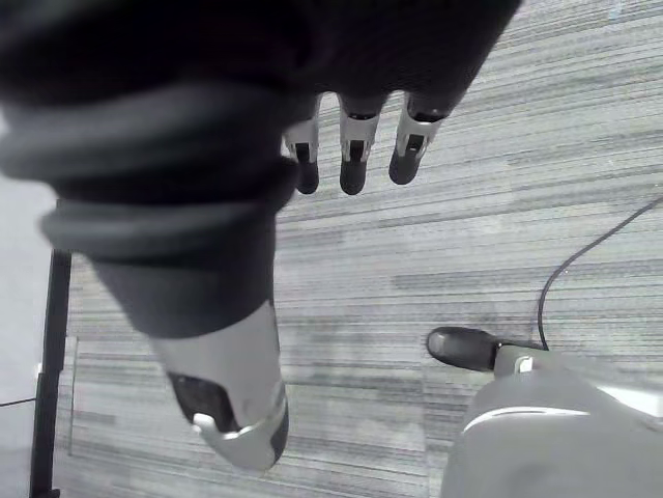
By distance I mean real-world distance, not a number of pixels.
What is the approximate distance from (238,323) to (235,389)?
0.02 metres

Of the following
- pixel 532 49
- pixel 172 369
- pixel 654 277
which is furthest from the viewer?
pixel 532 49

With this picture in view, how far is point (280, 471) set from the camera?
2.237 feet

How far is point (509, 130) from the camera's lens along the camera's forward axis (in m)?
0.63

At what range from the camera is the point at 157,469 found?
2.725 ft

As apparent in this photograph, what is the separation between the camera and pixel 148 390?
90.7cm

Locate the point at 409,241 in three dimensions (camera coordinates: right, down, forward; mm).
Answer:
(186, -41, 662)

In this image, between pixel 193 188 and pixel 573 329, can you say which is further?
pixel 573 329

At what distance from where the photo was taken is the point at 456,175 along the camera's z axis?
2.142 feet

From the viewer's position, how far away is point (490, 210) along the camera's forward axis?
615 millimetres

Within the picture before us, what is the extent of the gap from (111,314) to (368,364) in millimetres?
902

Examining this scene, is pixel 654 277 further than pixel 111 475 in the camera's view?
No

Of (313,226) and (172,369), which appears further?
(313,226)

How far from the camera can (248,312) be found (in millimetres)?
64

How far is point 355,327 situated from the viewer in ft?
2.21

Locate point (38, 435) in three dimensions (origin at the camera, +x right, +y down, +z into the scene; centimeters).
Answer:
(-77.0, 47.6, 83.3)

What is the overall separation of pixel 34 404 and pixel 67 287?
0.33m

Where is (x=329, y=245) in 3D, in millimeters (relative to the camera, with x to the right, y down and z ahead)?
(19, -36, 736)

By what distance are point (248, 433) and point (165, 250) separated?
0.07 meters

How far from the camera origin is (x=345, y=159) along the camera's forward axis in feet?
0.51

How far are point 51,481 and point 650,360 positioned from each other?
55.21 inches

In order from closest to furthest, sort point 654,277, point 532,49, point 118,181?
1. point 118,181
2. point 654,277
3. point 532,49

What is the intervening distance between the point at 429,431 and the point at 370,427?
11.3cm
